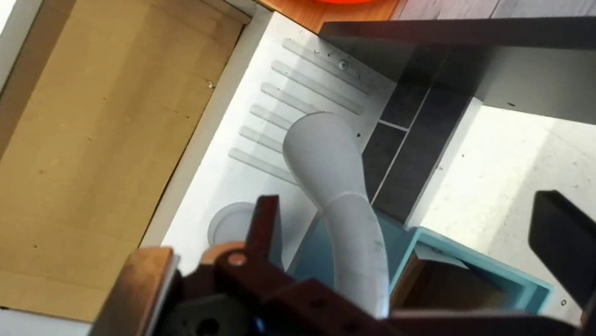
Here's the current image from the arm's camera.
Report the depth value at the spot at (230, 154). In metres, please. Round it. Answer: 0.36 m from the camera.
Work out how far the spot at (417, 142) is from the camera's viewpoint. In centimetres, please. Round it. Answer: It's roughly 31 cm from the lens.
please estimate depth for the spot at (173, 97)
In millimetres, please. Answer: It's roughly 431 mm from the lens.
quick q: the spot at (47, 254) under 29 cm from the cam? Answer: no
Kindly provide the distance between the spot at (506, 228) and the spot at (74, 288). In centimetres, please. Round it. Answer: Close to 103 cm.
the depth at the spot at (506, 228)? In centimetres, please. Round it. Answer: 116 cm or so.
